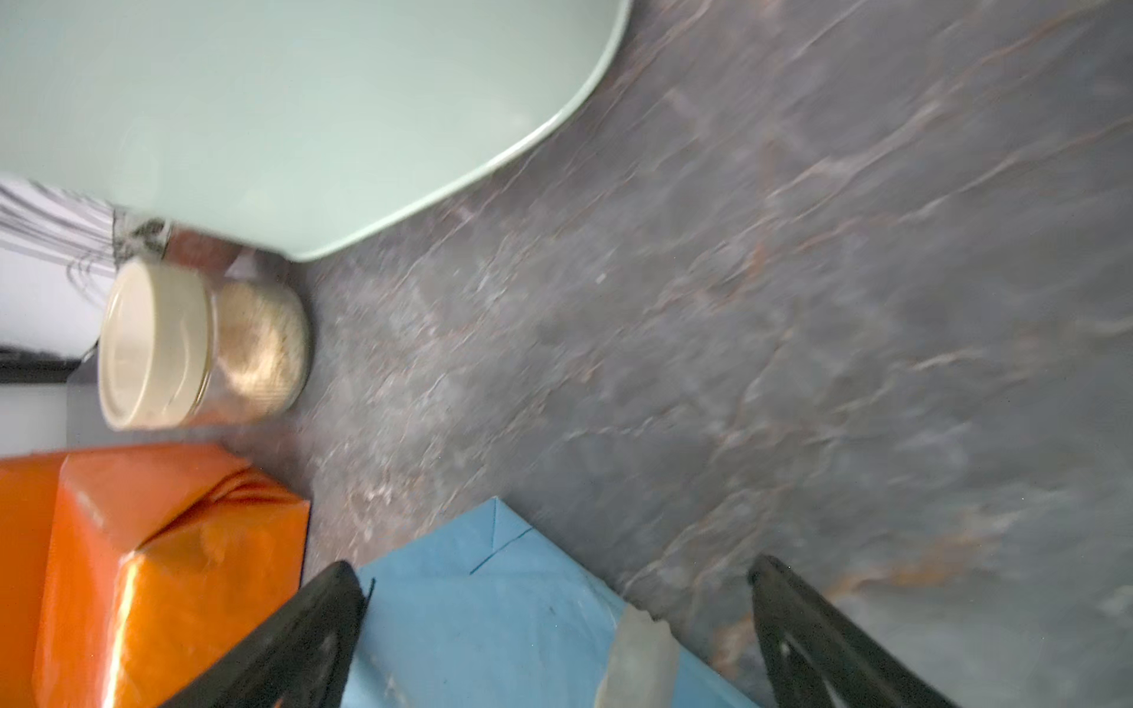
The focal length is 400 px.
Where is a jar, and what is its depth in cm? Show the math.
Location: (206, 340)
Endpoints: (204, 273), (204, 424)
Span in the image = 424 - 273 = 151 px
Physical span: about 7.4 cm
Depth = focal length * physical span / span in the image = 400 * 7.4 / 151 = 19.6 cm
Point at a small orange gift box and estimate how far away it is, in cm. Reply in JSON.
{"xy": [174, 551], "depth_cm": 18.1}
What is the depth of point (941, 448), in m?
0.101
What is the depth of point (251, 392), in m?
0.221
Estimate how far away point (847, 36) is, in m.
0.116
